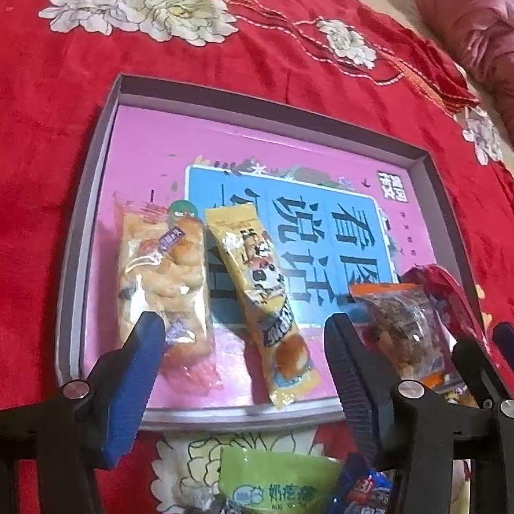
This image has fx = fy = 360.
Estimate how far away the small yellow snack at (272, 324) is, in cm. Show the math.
Real size ~ 12.0 cm
Edges: (229, 206), (299, 397)
Apparent size = sqrt((299 - 229)**2 + (397 - 206)**2) = 203 px
Depth = focal length * real size / apparent size = 360 * 12.0 / 203 = 21.3 cm
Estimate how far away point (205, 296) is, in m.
0.179
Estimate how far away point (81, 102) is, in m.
0.236
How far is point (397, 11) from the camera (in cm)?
63.9
